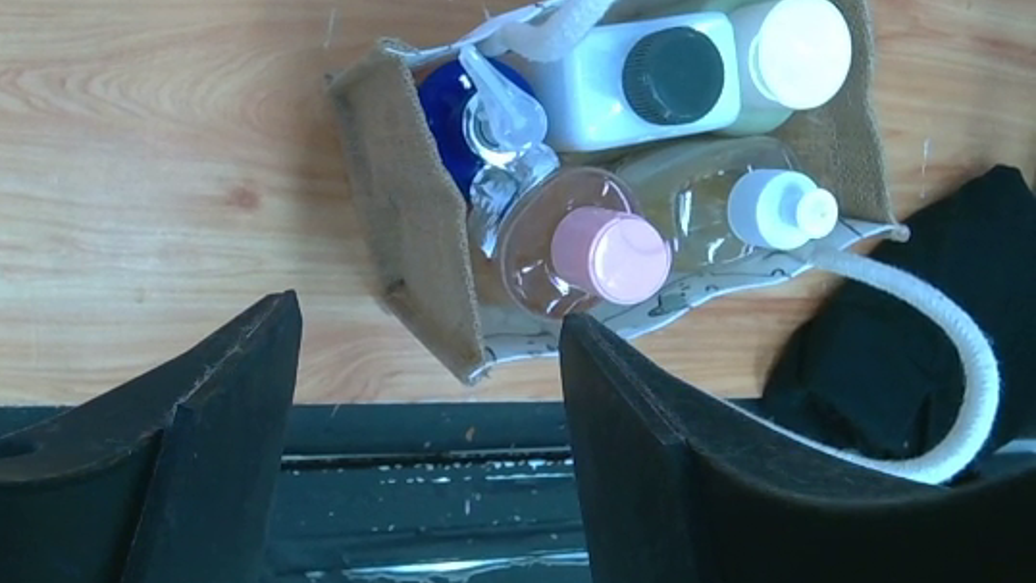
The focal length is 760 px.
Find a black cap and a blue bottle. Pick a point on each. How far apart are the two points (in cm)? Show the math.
Black cap: pixel (674, 68), depth: about 26.8 cm
Blue bottle: pixel (447, 93), depth: about 28.9 cm
Gap in the image plane: about 8.1 cm
Depth gap = 28.9 - 26.8 = 2.1 cm
Distance = sqrt(gap in the image plane^2 + depth gap^2) = sqrt(8.1^2 + 2.1^2) = 8.4 cm
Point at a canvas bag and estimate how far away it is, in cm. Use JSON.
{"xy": [413, 212], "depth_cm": 33.0}
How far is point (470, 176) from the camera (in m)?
0.29
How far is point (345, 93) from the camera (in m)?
0.37
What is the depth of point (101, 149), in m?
0.39
